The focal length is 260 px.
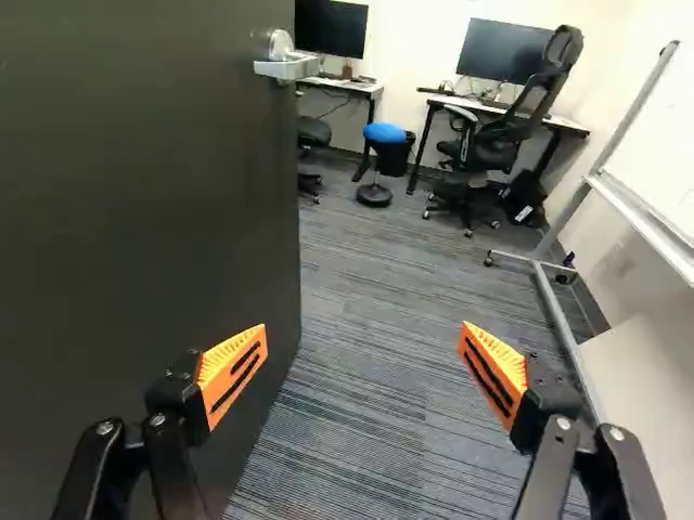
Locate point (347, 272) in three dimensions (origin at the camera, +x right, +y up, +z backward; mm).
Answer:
(-52, 1, -1545)

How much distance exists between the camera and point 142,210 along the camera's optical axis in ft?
0.85

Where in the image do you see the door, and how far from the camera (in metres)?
(142, 207), 0.257 metres

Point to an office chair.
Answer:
(504,130)

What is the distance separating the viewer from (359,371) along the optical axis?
1.09m

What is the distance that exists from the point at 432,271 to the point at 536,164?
1820mm

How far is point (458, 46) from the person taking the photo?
2108 millimetres

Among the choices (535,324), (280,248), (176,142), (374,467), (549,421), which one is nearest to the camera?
(549,421)

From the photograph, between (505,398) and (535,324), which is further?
(535,324)

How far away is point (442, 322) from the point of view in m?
1.34

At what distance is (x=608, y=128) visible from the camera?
1.70 m

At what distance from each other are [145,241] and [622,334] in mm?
1618

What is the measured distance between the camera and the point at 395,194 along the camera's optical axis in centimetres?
244.1

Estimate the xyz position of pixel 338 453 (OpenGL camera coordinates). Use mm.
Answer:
(-58, -610, -863)

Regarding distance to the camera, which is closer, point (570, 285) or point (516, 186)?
point (570, 285)

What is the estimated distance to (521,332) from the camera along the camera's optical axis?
134.5cm

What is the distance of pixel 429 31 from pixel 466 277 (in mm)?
2080

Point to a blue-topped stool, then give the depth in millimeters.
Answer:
(385, 134), 1794 millimeters

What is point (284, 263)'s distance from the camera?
70.0cm

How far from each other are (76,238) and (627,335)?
5.381ft
